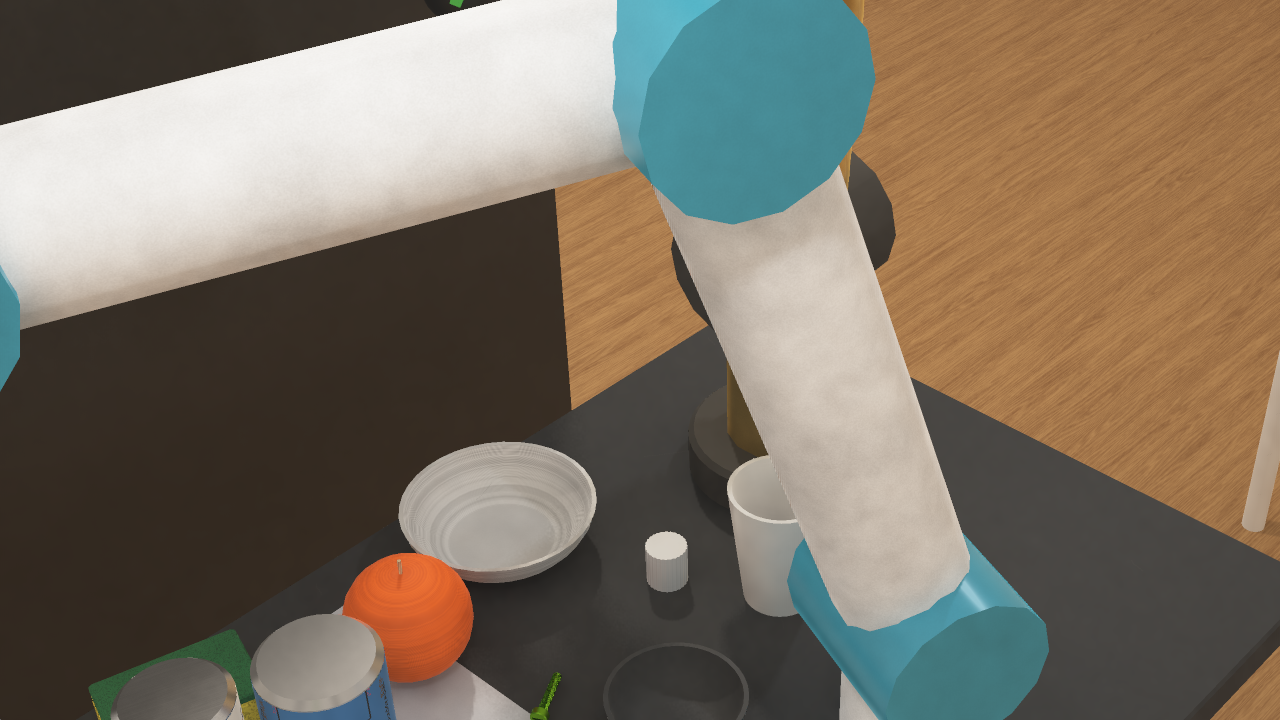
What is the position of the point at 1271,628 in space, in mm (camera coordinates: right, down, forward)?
(401, 171, 1098)

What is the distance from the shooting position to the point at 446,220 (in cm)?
149.3

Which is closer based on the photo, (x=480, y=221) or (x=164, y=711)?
(x=164, y=711)

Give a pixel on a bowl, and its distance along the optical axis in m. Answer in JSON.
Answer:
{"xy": [498, 510], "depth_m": 1.213}

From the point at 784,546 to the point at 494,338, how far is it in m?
0.586

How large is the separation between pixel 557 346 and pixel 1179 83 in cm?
193.8

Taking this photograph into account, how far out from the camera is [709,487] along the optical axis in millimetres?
1210

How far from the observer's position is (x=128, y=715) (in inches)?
35.76

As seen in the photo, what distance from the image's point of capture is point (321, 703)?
3.046ft

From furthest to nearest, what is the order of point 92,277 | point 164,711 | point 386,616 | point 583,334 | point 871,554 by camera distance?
1. point 583,334
2. point 386,616
3. point 164,711
4. point 871,554
5. point 92,277

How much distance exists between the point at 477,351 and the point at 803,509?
0.851 meters

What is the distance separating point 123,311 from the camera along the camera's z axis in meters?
1.288

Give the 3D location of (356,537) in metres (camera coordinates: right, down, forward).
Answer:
(-0.258, 0.162, 1.573)

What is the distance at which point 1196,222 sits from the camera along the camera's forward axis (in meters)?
2.809

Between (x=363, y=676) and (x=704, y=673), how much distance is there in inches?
9.02

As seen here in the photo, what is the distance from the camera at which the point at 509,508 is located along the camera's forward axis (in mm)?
1214

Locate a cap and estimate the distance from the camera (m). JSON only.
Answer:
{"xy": [666, 561], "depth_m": 1.129}

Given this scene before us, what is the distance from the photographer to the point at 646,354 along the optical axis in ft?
8.432

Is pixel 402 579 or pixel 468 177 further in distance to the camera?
pixel 402 579
